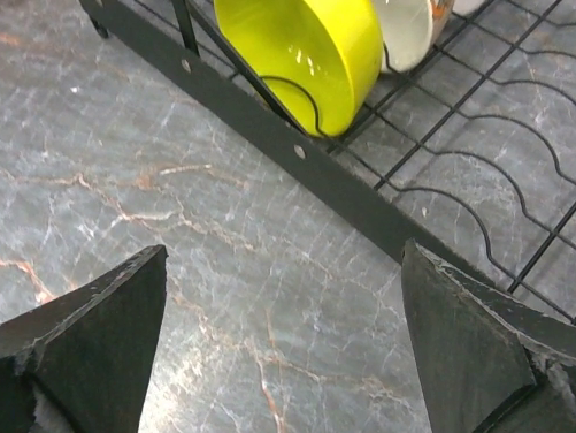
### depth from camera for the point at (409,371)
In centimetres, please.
26.2cm or so.

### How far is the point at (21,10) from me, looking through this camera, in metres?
That's 0.415m.

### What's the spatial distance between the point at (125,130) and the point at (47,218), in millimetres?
They're about 79mm apart.

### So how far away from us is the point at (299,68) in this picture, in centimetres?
Around 32.2cm.

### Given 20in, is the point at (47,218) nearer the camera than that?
yes

